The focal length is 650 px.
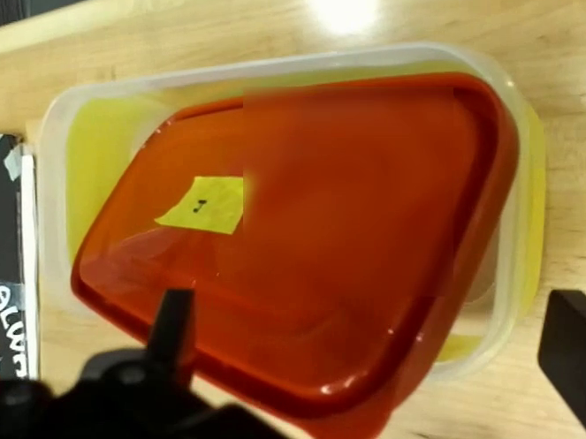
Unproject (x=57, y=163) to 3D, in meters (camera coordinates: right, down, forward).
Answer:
(-0.123, -0.029, 0.333)

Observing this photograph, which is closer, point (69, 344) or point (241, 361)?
point (241, 361)

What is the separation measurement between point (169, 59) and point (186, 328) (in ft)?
0.87

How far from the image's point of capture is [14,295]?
0.45 meters

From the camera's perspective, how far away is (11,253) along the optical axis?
453 mm

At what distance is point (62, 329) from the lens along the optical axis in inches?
16.90

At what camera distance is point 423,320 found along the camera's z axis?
162 mm

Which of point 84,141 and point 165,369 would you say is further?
point 84,141

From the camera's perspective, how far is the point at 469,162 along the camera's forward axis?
0.18 metres

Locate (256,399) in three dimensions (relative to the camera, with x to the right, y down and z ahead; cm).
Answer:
(-1.0, 5.0, 17.6)

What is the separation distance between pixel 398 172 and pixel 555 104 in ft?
0.30

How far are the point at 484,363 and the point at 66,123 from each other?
23.0 centimetres

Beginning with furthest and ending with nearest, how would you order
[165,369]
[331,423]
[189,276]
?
[189,276], [331,423], [165,369]

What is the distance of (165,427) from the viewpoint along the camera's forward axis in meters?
0.10

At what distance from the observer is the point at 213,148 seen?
282mm

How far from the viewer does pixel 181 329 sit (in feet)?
0.43

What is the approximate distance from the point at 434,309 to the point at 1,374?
1.333 ft

